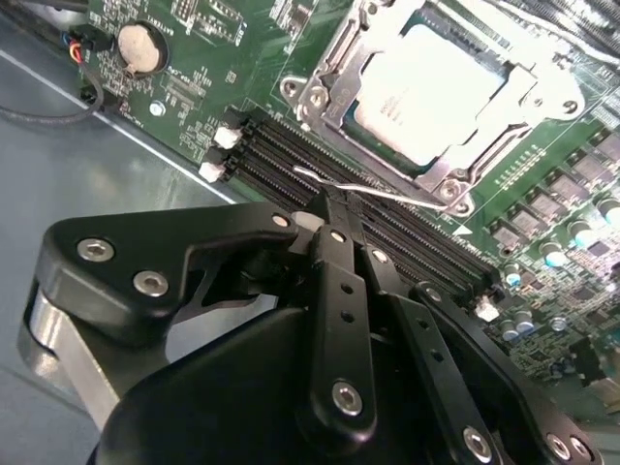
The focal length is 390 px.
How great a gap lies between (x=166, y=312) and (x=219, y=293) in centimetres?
3.7

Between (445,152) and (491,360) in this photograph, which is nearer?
(491,360)

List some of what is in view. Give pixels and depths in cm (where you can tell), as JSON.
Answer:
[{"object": "thin wire locking lever", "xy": [387, 195]}, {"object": "round coin battery", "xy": [143, 47], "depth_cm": 16.7}]

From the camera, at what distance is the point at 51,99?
7.19 inches

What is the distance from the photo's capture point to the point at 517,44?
0.14m

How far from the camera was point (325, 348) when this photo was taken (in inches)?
2.77

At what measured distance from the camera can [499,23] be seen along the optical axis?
13.3 centimetres

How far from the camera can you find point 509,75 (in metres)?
0.14

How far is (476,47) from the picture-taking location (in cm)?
13.7

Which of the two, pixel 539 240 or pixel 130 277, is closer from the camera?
pixel 130 277

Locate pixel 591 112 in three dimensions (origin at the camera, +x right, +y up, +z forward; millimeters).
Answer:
(106, 44, 142)

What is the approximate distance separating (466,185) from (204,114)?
0.408ft

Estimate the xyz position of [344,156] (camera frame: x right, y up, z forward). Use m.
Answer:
(0.017, 0.034, 0.177)

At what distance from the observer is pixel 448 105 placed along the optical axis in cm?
14.7

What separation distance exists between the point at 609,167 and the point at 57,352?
0.623 ft

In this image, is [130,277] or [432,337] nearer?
[130,277]

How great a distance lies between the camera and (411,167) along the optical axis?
6.57 inches

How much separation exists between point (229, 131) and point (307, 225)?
6.7cm
